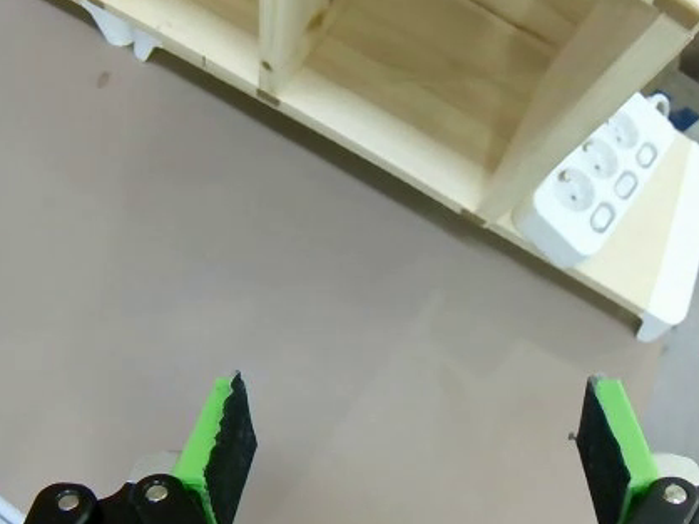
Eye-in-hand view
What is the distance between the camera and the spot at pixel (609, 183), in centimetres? 46.6
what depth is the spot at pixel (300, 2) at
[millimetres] 393
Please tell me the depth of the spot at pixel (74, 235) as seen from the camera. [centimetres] 48.5
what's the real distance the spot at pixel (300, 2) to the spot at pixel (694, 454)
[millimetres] 1656
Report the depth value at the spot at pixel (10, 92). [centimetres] 50.8
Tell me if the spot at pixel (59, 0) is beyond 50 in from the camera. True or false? false
